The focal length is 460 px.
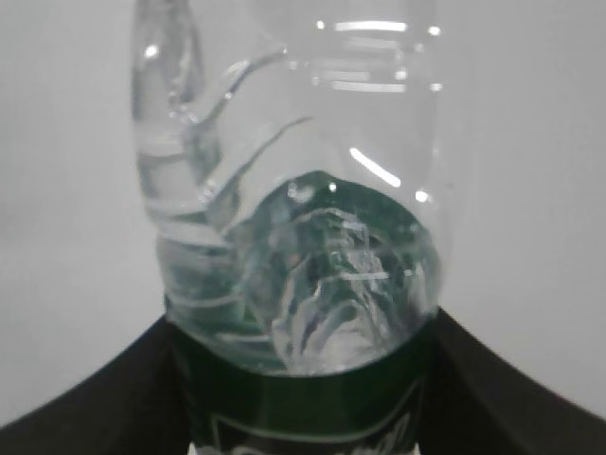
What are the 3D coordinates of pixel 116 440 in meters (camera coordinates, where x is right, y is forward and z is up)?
(-0.025, 0.063, -0.031)

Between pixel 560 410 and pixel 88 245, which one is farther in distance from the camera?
pixel 88 245

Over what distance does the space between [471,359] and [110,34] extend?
346 millimetres

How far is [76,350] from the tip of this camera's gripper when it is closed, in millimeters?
187

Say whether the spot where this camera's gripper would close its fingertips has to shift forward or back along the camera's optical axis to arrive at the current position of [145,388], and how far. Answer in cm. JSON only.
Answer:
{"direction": "back", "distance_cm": 4.4}

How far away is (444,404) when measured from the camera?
0.086 metres

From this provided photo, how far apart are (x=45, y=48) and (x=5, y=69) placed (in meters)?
0.038

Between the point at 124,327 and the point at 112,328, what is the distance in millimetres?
11

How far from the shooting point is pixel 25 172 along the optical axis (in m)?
0.247

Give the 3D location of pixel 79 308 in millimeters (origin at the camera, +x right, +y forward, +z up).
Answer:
(-126, 262, -55)

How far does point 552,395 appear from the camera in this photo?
74mm

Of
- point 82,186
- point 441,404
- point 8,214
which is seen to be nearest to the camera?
point 441,404

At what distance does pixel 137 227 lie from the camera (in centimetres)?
32.5

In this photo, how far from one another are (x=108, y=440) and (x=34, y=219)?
0.719 feet

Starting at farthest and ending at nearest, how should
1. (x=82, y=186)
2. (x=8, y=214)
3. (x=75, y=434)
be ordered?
(x=82, y=186), (x=8, y=214), (x=75, y=434)

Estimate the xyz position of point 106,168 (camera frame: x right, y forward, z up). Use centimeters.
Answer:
(-13.1, 30.9, 2.8)

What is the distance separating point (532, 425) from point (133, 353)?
0.068 m

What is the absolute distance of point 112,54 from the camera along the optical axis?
1.109 ft

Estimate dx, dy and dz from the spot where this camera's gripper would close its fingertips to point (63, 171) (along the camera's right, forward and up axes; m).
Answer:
(-0.140, 0.152, 0.048)

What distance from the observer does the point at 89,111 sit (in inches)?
11.96

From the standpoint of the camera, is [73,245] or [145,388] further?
[73,245]

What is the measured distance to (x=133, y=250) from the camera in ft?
1.035

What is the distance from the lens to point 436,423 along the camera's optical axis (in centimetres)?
9.2

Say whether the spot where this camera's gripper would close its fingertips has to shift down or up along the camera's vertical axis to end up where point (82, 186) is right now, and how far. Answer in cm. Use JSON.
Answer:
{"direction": "up", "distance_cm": 4.0}

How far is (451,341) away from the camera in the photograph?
0.297ft
